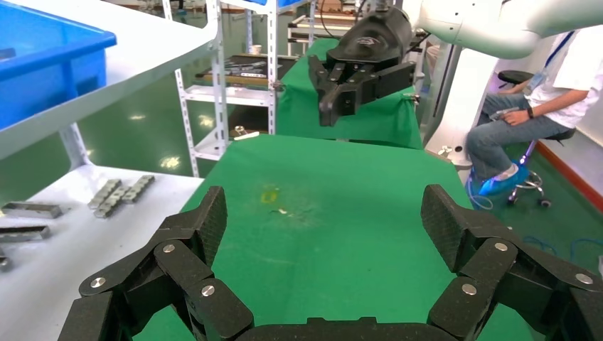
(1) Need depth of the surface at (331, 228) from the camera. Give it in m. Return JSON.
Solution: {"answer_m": 0.582}
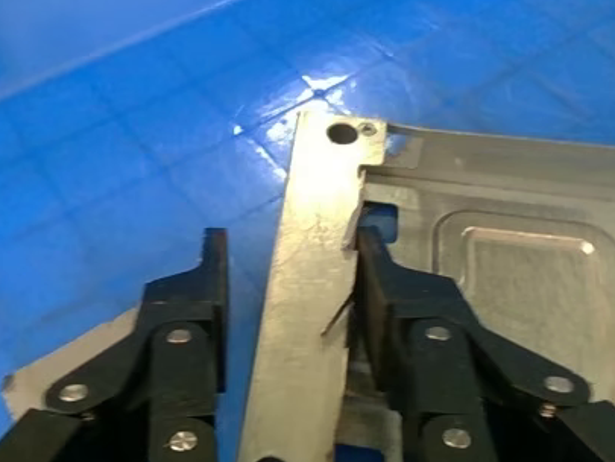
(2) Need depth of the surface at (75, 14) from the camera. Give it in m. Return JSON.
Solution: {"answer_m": 0.286}
